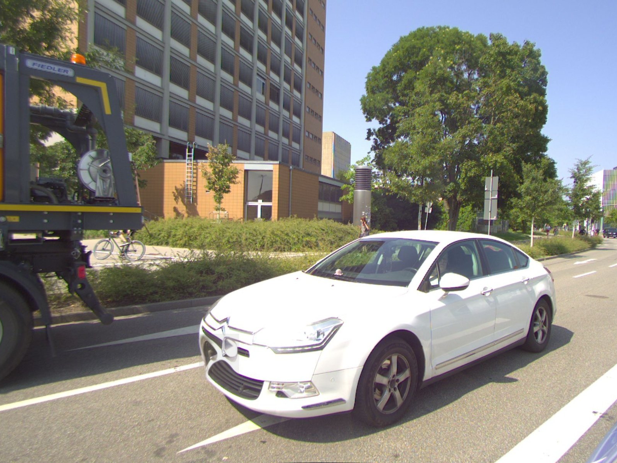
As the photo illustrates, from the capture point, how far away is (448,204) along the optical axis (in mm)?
40427

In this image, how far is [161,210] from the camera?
27.9m

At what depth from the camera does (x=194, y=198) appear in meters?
27.1

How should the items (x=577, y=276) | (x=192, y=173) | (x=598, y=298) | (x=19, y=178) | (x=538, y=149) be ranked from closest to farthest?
(x=19, y=178) → (x=598, y=298) → (x=577, y=276) → (x=192, y=173) → (x=538, y=149)

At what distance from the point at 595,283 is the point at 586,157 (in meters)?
23.7

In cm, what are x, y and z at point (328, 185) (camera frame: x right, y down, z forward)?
(174, -383, 3293)

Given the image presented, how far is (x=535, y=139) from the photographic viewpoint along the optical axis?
29.3 metres

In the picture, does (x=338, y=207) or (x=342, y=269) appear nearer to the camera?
(x=342, y=269)

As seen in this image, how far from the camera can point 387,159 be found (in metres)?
13.3

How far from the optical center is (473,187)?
3091 centimetres

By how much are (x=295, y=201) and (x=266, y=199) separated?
9.84 feet

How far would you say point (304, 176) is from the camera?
28.5m

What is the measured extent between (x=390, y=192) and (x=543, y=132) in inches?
953

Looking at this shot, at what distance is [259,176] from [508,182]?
21.8 meters

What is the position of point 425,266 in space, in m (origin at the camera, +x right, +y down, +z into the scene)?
(1.07, 0.31, 3.45)

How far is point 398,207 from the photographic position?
45.1 meters

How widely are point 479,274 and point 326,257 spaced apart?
1712 millimetres

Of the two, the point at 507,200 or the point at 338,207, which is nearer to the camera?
the point at 338,207

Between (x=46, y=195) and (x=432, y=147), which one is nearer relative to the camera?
(x=46, y=195)

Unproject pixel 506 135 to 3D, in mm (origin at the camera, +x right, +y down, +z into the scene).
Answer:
(15623, -7264, 29403)

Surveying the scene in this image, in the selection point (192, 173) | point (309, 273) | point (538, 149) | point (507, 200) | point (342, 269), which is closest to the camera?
point (342, 269)

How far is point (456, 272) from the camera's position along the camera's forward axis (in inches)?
158

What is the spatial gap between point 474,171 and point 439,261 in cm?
2784
